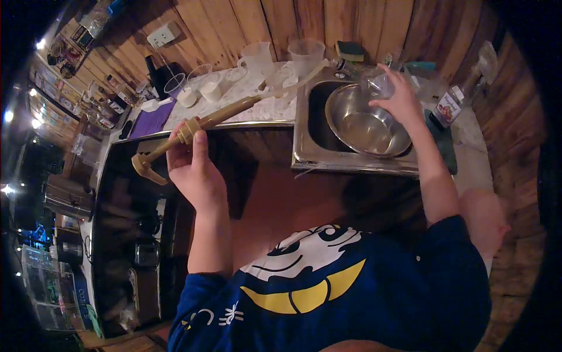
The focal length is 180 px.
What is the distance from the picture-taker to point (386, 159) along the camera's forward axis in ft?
1.35

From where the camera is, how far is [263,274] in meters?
0.24

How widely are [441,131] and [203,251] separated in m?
0.71

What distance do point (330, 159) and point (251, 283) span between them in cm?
33.0

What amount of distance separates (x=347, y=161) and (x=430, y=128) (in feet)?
1.05

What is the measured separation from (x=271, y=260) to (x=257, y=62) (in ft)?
2.06

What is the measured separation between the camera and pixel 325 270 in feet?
0.76

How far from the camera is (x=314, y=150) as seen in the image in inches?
17.41

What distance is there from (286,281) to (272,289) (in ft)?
0.08

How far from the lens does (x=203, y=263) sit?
29.3cm

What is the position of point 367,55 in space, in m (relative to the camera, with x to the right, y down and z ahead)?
(0.311, -0.453, 0.454)

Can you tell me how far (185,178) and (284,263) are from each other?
0.19 metres

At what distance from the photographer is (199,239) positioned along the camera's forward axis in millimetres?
272

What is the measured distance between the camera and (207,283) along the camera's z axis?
267 mm

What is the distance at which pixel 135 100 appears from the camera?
69.5 centimetres

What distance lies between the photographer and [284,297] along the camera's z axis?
0.20 metres

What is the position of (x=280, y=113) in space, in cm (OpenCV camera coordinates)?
(0.4, -20.9, 50.4)

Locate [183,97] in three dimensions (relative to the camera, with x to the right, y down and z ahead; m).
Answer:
(-0.361, -0.329, 0.549)
